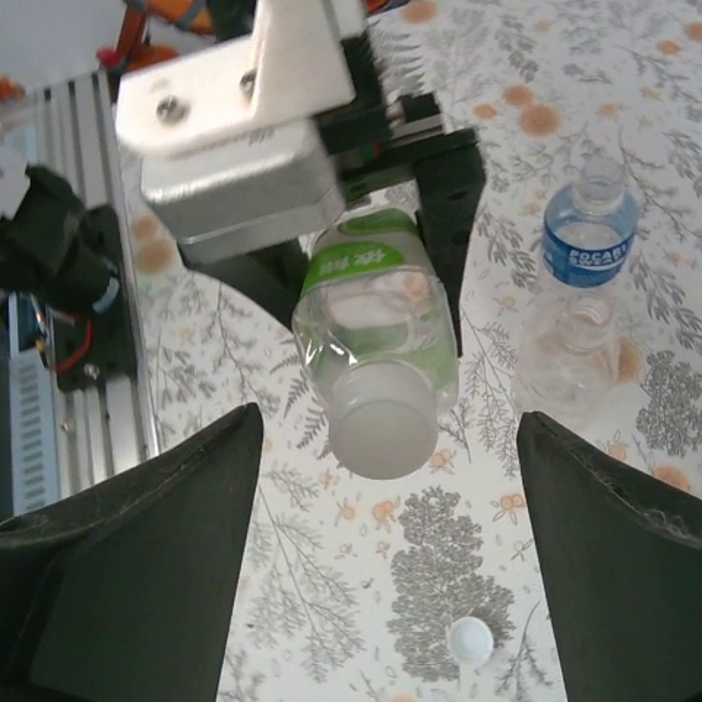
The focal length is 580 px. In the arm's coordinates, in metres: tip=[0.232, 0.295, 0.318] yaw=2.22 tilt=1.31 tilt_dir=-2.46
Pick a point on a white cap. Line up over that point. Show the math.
White cap: at (382, 417)
Going straight down, the gripper lands at: (397, 443)
Gap right in the picture ≈ -0.003 m
Gap up in the picture ≈ 0.006 m
Picture right, in the arm's axes = (cos(yaw), sin(yaw)) = (cos(2.22), sin(2.22)) = (-0.605, 0.797)
Picture up, in the arm's axes = (-sin(yaw), cos(yaw)) = (-0.797, -0.605)
Move = gap right × picture right + gap up × picture up = -0.003 × (-0.605, 0.797) + 0.006 × (-0.797, -0.605) = (-0.003, -0.006) m
Target = tip + move = (0.232, 0.295) + (-0.003, -0.006) = (0.229, 0.289) m
Length of the move = √((-0.003)² + (-0.006)²) = 0.007 m
Lined up before the move (within 0.02 m)? 0.007 < 0.02, so yes
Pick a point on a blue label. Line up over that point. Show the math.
Blue label: at (588, 263)
Going straight down, the gripper lands at: (397, 443)
Gap right in the picture ≈ 0.109 m
Gap up in the picture ≈ 0.172 m
Picture right, in the arm's axes = (cos(yaw), sin(yaw)) = (cos(2.22), sin(2.22)) = (-0.605, 0.797)
Picture up, in the arm's axes = (-sin(yaw), cos(yaw)) = (-0.797, -0.605)
Move = gap right × picture right + gap up × picture up = 0.109 × (-0.605, 0.797) + 0.172 × (-0.797, -0.605) = (-0.203, -0.017) m
Target = tip + move = (0.232, 0.295) + (-0.203, -0.017) = (0.029, 0.278) m
Length of the move = √((-0.203)² + (-0.017)²) = 0.204 m
Lined up before the move (within 0.02 m)? 0.204 ≥ 0.02, so no
